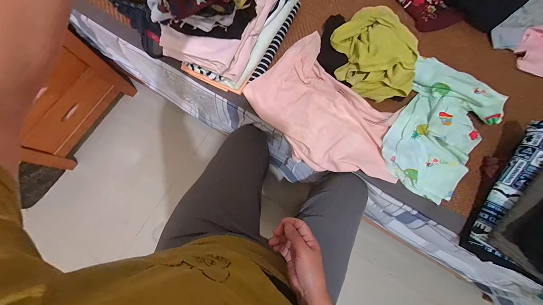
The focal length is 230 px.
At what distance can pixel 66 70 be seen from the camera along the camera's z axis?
0.82 meters

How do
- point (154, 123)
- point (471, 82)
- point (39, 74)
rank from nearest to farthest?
1. point (39, 74)
2. point (471, 82)
3. point (154, 123)

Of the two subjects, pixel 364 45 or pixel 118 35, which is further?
pixel 118 35

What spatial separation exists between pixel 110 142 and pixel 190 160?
1.390 feet

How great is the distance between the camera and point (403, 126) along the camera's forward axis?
2.027 feet

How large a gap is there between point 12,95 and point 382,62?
618mm

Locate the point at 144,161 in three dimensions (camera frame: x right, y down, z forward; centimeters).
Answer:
(-60.9, 4.3, 111.6)

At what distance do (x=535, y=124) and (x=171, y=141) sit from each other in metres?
1.25

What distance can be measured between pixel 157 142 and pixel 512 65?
1.36m

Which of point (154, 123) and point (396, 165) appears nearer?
point (396, 165)

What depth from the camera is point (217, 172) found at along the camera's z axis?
62.4cm

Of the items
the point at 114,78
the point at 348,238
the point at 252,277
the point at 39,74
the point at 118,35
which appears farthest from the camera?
the point at 114,78

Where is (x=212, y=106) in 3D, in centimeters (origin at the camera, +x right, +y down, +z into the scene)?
(-18.5, -14.5, 73.9)

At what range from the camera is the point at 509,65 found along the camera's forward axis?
691 mm

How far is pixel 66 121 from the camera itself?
940 mm

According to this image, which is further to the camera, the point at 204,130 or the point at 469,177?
the point at 204,130

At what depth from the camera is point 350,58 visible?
58.9 cm

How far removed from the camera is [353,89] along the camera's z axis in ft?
2.02

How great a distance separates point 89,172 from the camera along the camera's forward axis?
1.10 meters

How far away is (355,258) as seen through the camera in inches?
49.96

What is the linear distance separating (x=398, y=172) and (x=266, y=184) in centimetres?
62.1

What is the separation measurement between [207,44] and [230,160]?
0.960ft

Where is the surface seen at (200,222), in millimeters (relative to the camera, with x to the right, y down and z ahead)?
(-173, 168, 565)
